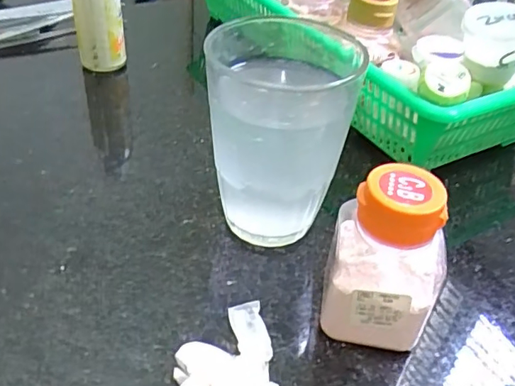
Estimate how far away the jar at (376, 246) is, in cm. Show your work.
Endpoints: (411, 164), (370, 346)
Actual span ~ 7.3 cm
Span in the image = sqrt((411 - 370)**2 + (346 - 164)**2) = 187 px
Focal length ~ 530 px
Distance from the camera = focal length * actual span / span in the image = 530 * 7.3 / 187 = 20.7 cm
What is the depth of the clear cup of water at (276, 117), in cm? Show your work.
Endpoints: (284, 17), (284, 246)
Actual span ~ 10.7 cm
Span in the image = 246 - 17 = 229 px
Distance from the camera = focal length * actual span / span in the image = 530 * 10.7 / 229 = 24.8 cm
